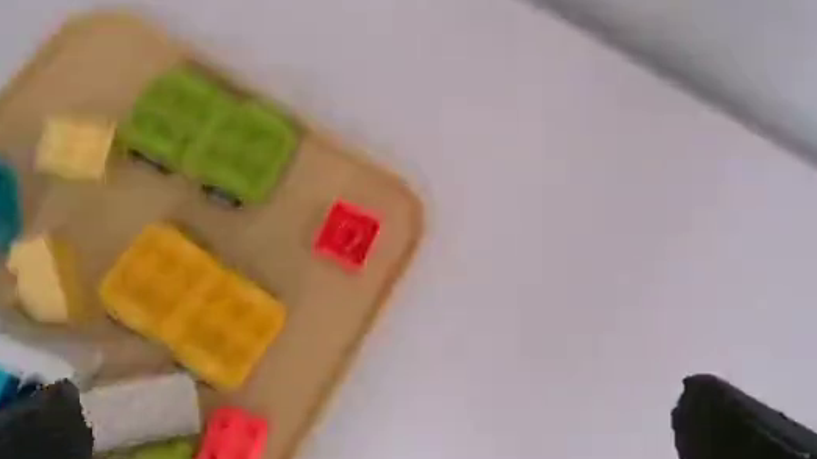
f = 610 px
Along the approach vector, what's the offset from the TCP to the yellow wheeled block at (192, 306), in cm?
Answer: Looks like 20.8 cm.
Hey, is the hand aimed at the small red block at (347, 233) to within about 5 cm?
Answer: No.
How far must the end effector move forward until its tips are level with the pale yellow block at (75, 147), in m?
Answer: 0.274 m in the pointing direction.
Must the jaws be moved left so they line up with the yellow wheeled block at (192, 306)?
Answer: Yes.
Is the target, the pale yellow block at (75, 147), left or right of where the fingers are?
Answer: Left!
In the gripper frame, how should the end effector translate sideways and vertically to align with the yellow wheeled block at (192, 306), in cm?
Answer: Move 10.6 cm left and 13.7 cm down.
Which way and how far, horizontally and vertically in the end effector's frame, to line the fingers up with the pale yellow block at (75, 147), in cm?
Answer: The alignment correction needed for the pale yellow block at (75, 147) in the end effector's frame is 18.6 cm left and 6.7 cm down.
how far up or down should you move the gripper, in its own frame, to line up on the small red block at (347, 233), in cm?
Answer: The up/down offset of the small red block at (347, 233) from the tool axis, in the gripper's own frame, is 11.4 cm down.
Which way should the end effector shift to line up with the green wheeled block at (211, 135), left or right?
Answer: Left, judging by the image.
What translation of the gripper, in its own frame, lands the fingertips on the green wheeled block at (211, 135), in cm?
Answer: Move 10.5 cm left, 6.2 cm down and 28.3 cm forward.
